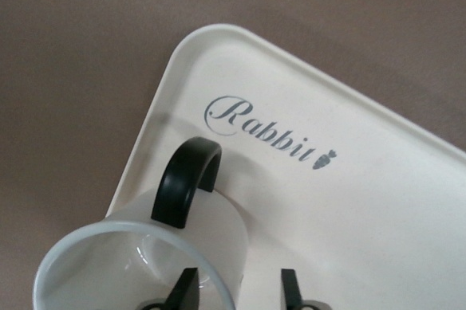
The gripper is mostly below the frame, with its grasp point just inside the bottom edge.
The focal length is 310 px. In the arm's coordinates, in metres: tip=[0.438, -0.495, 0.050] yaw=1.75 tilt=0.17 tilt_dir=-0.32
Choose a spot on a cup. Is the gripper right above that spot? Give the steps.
Cup: pixel (121, 263)
Spot straight below the gripper: (238, 296)
Gap right in the image: about -0.079 m
Gap up in the image: about 0.002 m
Image right, in the arm's axes = (cos(yaw), sin(yaw)) = (cos(1.75), sin(1.75)) = (-0.178, 0.984)
Image up, in the arm's axes = (-sin(yaw), cos(yaw)) = (-0.984, -0.178)
Move = gap right * image right + gap up * image up = -0.079 * (-0.178, 0.984) + 0.002 * (-0.984, -0.178) = (0.012, -0.078) m
Goal = tip + move = (0.438, -0.495) + (0.012, -0.078) = (0.450, -0.573) m
Distance to move = sqrt(0.012^2 + (-0.078)^2) = 0.079 m
Lined up (within 0.02 m)? 0.079 >= 0.02, so no
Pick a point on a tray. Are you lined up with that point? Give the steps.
Tray: pixel (388, 221)
Spot straight below the gripper: (238, 296)
Gap right in the image: about 0.094 m
Gap up in the image: about 0.023 m
Image right, in the arm's axes = (cos(yaw), sin(yaw)) = (cos(1.75), sin(1.75)) = (-0.178, 0.984)
Image up, in the arm's axes = (-sin(yaw), cos(yaw)) = (-0.984, -0.178)
Move = gap right * image right + gap up * image up = 0.094 * (-0.178, 0.984) + 0.023 * (-0.984, -0.178) = (-0.039, 0.088) m
Goal = tip + move = (0.438, -0.495) + (-0.039, 0.088) = (0.399, -0.407) m
Distance to move = sqrt((-0.039)^2 + 0.088^2) = 0.096 m
Lined up (within 0.02 m)? 0.096 >= 0.02, so no
